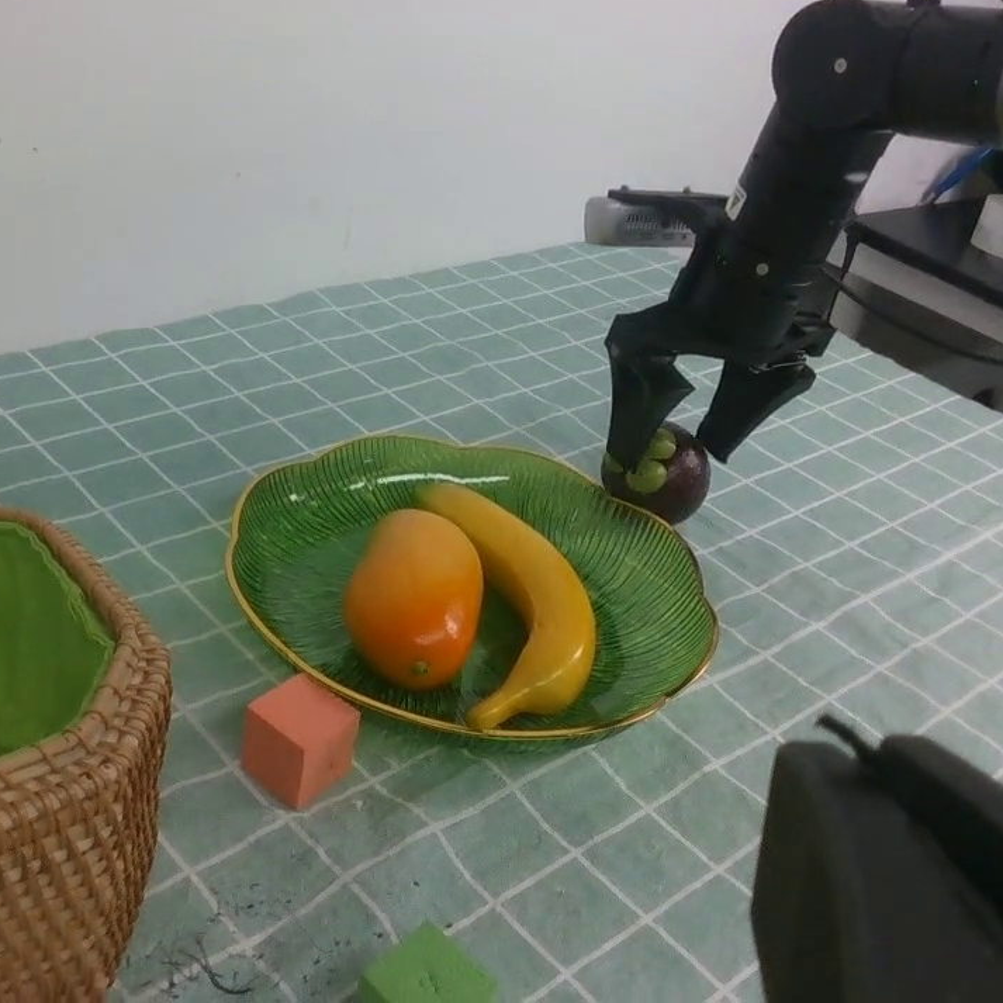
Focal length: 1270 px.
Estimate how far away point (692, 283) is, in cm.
64.4
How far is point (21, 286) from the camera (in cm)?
83.3
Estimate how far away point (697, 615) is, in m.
0.642
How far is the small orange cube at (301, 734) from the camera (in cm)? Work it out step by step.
Real size ~ 5.1 cm
Endpoints: (256, 781), (338, 698)
Apparent size = sqrt((338 - 256)**2 + (781 - 698)**2) = 117 px
Distance from the camera = focal length * real size / apparent size = 1270 * 5.1 / 117 = 55.4 cm
